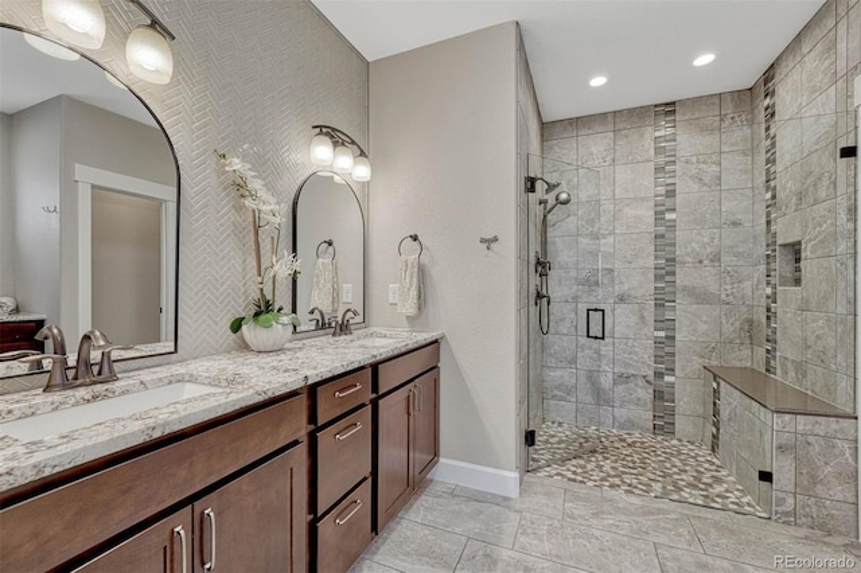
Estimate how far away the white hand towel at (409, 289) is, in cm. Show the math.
Endpoints: (411, 254), (409, 317)
Actual size ≈ 39.5 cm
Size in pixels = √((411 − 409)² + (317 − 254)²) = 63 px
Focal length ≈ 380 px
Distance = focal length × actual size / size in pixels = 380 × 39.5 / 63 = 238.3 cm
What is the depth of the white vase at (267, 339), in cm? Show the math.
Endpoints: (241, 333), (292, 334)
Actual size ≈ 22.3 cm
Size in pixels = √((292 − 241)² + (334 − 333)²) = 51 px
Distance = focal length × actual size / size in pixels = 380 × 22.3 / 51 = 166.2 cm
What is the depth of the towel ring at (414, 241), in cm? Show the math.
Endpoints: (397, 246), (423, 246)
Actual size ≈ 16.8 cm
Size in pixels = 423 − 397 = 26 px
Distance = focal length × actual size / size in pixels = 380 × 16.8 / 26 = 245.5 cm
